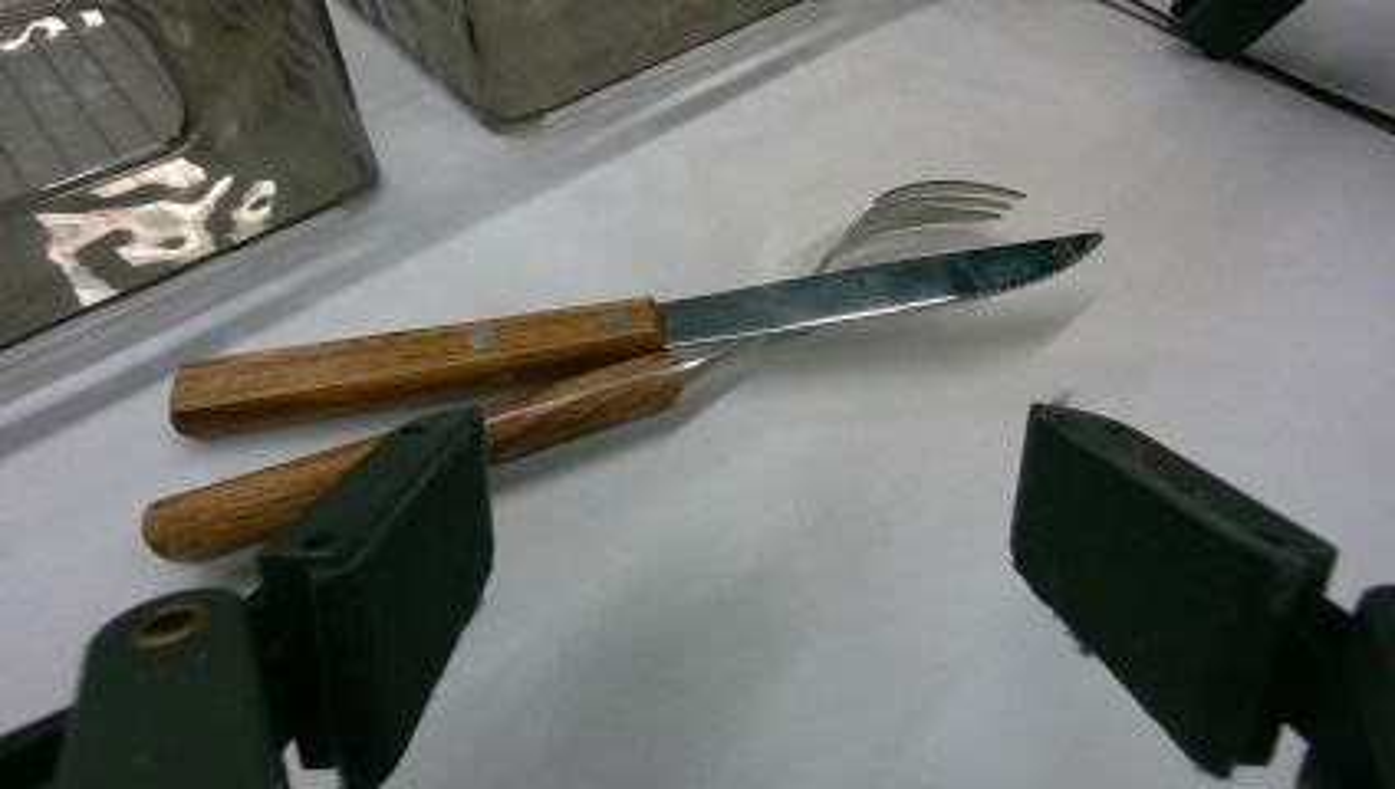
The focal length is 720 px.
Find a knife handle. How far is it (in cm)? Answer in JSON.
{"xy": [258, 389], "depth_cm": 14.0}
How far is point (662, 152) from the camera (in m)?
0.207
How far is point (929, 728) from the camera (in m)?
0.125
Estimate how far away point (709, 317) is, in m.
0.157
